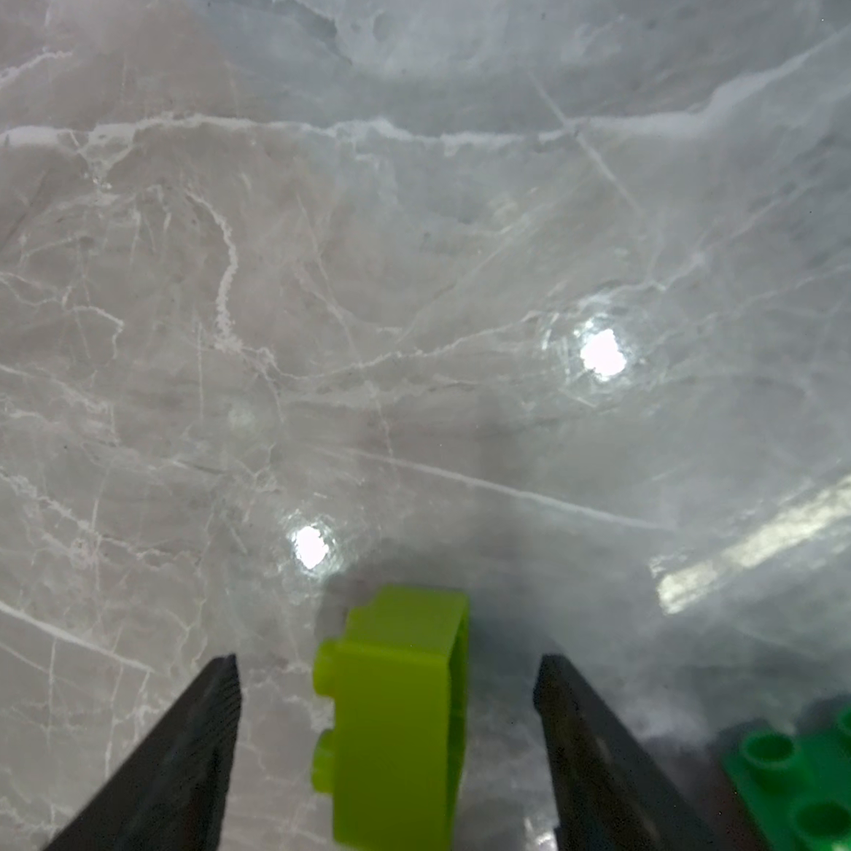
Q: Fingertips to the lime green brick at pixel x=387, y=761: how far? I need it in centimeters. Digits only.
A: 1.3
